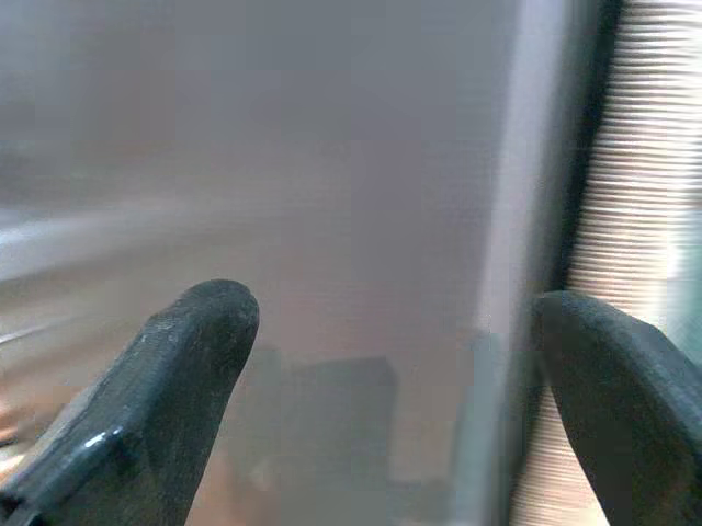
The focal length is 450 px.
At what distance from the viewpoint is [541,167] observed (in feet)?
0.359

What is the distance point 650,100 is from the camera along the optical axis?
0.333ft

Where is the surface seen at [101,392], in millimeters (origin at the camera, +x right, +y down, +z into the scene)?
(-35, 17, 60)

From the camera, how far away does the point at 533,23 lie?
0.343 ft

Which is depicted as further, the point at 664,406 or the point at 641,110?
the point at 641,110

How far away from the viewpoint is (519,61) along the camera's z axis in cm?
10.8

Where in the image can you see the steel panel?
(362, 196)

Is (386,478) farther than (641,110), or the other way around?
(386,478)

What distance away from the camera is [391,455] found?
0.164 m

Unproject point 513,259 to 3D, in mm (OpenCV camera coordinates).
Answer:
(43, -2, 122)

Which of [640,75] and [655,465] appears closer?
[655,465]

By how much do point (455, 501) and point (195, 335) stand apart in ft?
0.414

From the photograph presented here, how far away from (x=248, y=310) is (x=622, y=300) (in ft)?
0.310

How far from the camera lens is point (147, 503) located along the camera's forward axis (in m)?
0.062

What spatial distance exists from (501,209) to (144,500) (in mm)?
102

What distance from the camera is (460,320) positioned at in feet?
0.446

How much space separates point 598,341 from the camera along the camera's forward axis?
0.076m
